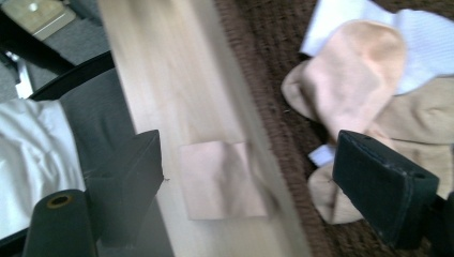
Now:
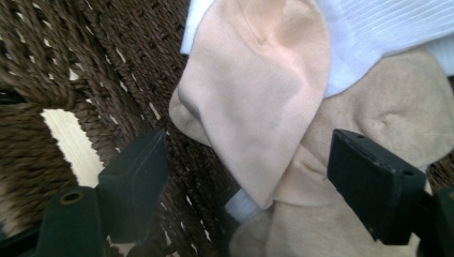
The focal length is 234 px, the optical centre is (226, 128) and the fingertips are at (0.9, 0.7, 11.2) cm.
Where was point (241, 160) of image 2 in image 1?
[338, 120]
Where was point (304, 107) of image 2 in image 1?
[381, 96]
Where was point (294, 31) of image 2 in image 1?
[383, 52]
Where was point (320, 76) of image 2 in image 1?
[394, 81]
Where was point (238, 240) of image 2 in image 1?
[317, 176]
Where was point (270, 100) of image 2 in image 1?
[362, 88]
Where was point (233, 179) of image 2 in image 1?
[324, 134]
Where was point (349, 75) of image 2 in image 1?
[412, 84]
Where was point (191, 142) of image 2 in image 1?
[290, 111]
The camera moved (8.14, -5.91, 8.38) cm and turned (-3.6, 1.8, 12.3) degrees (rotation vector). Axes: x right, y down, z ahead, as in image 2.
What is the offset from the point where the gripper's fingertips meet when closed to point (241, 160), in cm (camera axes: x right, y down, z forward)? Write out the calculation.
Same point in image 1: (338, 120)
Lens distortion: small
Without the rotation = (338, 120) rotated by (3.6, -1.8, -12.3) degrees = (324, 83)
Disparity in x = 324 - 241 = 83 px
Pixels from centre = 324 - 226 = 98 px
Depth = (focal length × move right - pixels from centre × move ahead) / disparity = (234 × 8.14 - 98 × 8.38) / 83 = (1904.76 - 821.24) / 83 = 1083.52 / 83 = 13.1 cm
Right of the camera = (x - centre x) × depth / focal length = (241 - 226) × 13.1 / 234 = 0.8 cm
Down from the camera = (y - centre y) × depth / focal length = (160 - 128) × 13.1 / 234 = 1.8 cm
From the fingertips = (right, down, depth) - fingertips = (0.8, 1.8, 13.1) - (0.9, 0.7, 11.2) = (-0.1, 1.1, 1.9) cm
If I closed now, would that point be between the fingertips? maybe
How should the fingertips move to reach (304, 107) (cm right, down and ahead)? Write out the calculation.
Same point in image 1: (381, 96)
Lens distortion: small
Without the rotation = (381, 96) rotated by (3.6, -1.8, -12.3) degrees = (361, 50)
Disparity in x = 361 - 304 = 57 px
Pixels from centre = 361 - 226 = 135 px
Depth = (focal length × move right - pixels from centre × move ahead) / disparity = (234 × 8.14 - 135 × 8.38) / 57 = (1904.76 - 1131.3) / 57 = 773.46 / 57 = 13.6 cm
Right of the camera = (x - centre x) × depth / focal length = (304 - 226) × 13.6 / 234 = 4.5 cm
Down from the camera = (y - centre y) × depth / focal length = (107 - 128) × 13.6 / 234 = -1.2 cm
From the fingertips = (right, down, depth) - fingertips = (4.5, -1.2, 13.6) - (0.9, 0.7, 11.2) = (3.6, -1.9, 2.4) cm
If I closed now, would that point be between the fingertips? no
